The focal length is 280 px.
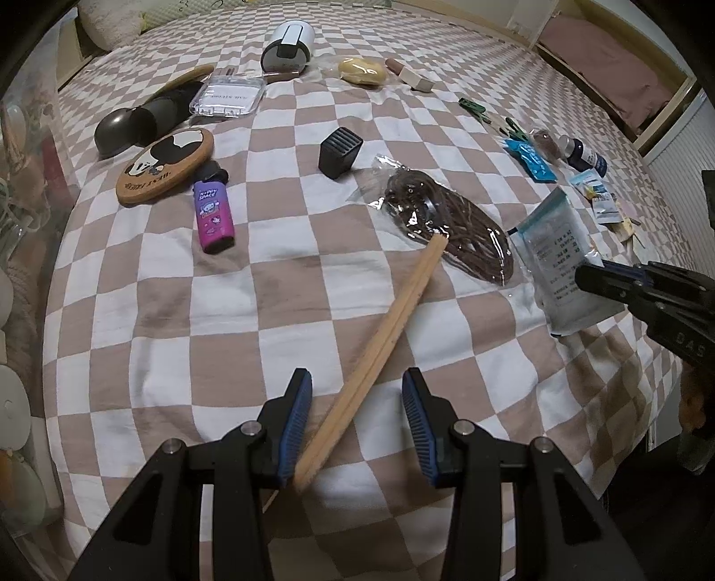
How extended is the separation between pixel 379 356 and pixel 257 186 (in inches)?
5.82

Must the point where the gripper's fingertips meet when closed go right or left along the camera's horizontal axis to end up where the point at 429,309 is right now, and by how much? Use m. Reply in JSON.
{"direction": "right", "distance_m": 0.044}

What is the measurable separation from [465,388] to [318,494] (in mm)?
97

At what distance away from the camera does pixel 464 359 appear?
0.150m

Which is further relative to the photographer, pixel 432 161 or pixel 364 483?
pixel 432 161

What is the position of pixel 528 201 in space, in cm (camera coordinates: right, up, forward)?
(17.3, 10.4, 21.9)

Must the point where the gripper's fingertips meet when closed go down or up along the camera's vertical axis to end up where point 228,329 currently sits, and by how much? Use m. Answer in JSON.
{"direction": "up", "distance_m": 0.022}

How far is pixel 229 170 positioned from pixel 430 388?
0.673 feet

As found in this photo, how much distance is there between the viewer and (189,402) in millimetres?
114

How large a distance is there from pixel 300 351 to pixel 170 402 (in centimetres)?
7.6

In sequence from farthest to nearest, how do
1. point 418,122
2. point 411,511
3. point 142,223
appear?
1. point 418,122
2. point 142,223
3. point 411,511

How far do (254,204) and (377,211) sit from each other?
0.277 feet

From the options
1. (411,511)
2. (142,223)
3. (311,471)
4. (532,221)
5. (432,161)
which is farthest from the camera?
(432,161)

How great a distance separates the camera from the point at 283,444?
0.074 meters

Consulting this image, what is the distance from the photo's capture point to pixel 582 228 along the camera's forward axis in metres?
0.131

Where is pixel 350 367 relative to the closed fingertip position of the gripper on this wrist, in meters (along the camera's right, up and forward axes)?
(-0.002, 0.003, 0.007)

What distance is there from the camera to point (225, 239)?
0.149 metres

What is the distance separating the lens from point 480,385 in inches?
5.68

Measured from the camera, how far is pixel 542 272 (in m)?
0.172

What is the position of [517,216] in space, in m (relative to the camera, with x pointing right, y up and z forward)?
(0.146, 0.081, 0.206)

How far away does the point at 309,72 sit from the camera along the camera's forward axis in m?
0.254

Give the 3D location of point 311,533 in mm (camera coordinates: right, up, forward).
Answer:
(-21, -111, 98)

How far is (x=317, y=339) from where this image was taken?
0.141 meters

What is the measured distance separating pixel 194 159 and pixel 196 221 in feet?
0.197

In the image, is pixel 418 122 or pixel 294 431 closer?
pixel 294 431

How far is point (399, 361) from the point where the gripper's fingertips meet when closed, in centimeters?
2.8

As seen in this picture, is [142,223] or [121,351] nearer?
[121,351]
